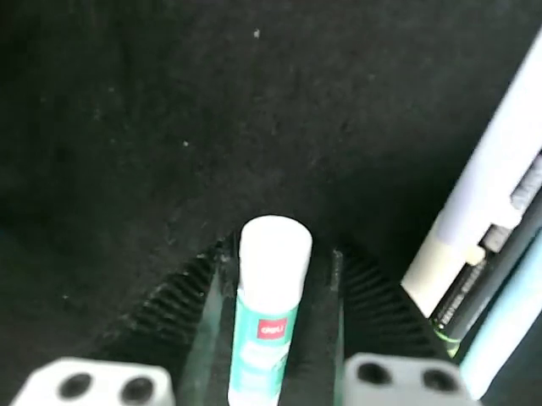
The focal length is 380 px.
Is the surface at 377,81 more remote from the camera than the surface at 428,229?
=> no
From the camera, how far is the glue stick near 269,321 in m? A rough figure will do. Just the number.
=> 0.12
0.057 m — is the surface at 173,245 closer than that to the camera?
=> no
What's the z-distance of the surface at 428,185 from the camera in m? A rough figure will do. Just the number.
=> 0.11
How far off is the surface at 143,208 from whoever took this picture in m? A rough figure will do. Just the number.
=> 0.12
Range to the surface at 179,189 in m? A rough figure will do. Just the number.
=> 0.11
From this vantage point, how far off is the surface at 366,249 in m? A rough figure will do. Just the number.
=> 0.12
